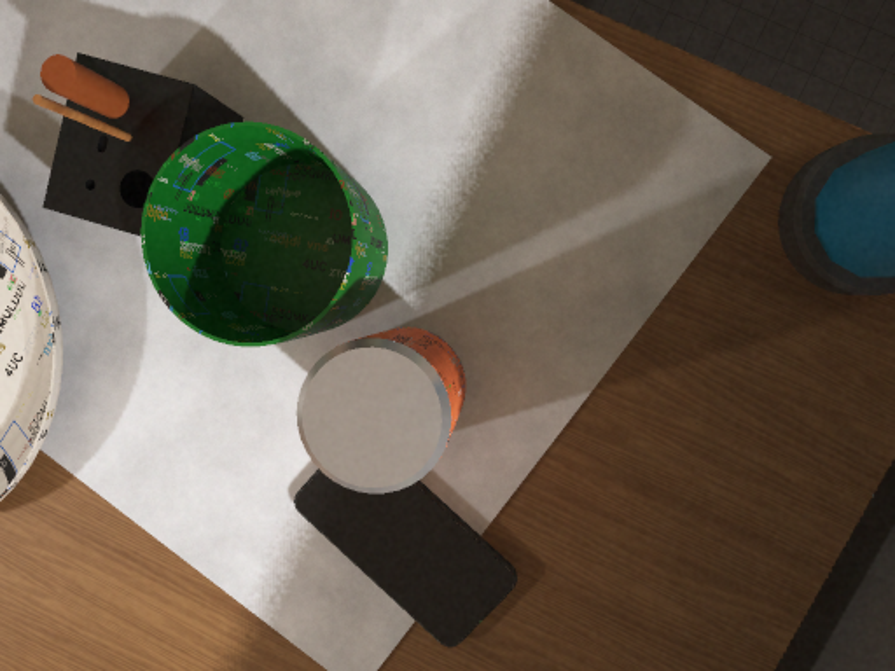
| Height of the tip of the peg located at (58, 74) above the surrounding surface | 4.2 centimeters |
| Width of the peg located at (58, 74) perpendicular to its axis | 1.8 centimeters |
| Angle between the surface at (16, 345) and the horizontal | 2 deg |
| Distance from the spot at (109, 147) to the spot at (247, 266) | 9.9 centimeters |
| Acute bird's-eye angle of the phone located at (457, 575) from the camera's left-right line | 42 deg |
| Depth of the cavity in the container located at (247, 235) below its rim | 8.2 centimeters |
